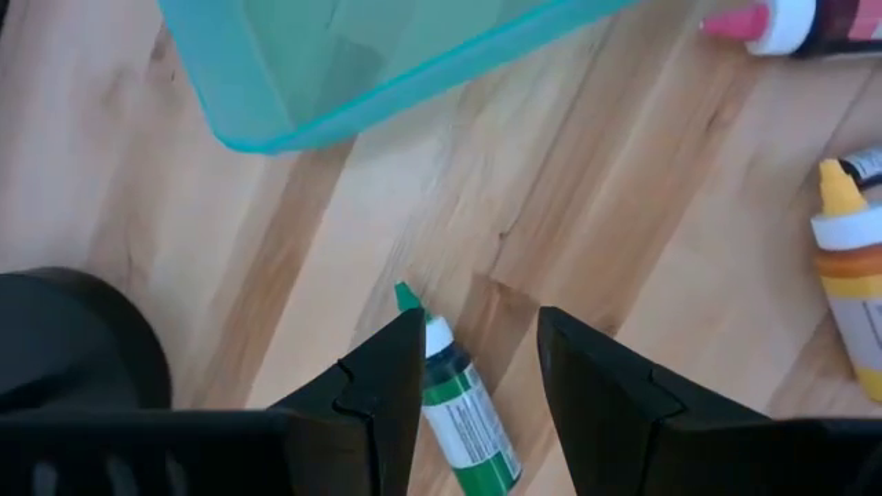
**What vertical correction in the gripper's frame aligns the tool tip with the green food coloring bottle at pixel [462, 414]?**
down: 3.9 in

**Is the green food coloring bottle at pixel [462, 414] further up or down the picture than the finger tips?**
down

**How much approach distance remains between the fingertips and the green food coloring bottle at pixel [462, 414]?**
3.5 in

